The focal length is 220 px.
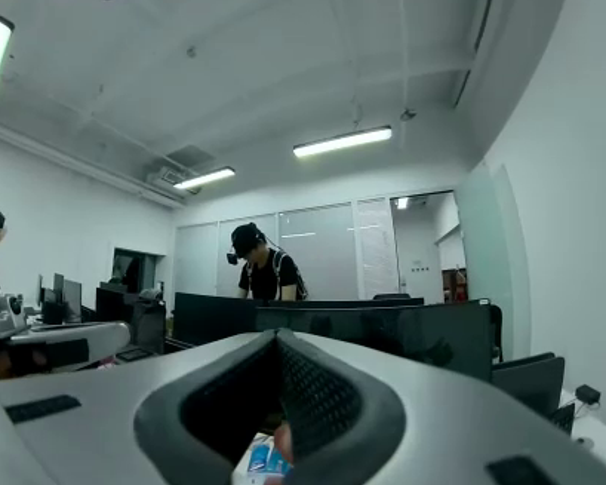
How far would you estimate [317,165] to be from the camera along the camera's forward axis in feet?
10.689

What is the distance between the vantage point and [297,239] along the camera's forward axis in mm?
3198

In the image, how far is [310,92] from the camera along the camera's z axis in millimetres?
2322

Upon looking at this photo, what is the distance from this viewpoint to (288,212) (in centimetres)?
331.0

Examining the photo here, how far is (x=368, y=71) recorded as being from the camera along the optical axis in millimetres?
2122

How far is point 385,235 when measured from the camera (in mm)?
2798

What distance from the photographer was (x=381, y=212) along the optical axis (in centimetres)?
285.8

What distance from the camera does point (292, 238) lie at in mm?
3228

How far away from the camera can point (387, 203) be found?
2848 millimetres

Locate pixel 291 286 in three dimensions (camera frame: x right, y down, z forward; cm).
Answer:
(-7.4, 28.5, 142.6)

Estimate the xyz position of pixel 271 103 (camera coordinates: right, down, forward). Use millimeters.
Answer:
(-370, -1745, 2463)

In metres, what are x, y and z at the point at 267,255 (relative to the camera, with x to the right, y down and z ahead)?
(-0.236, 0.092, 1.484)
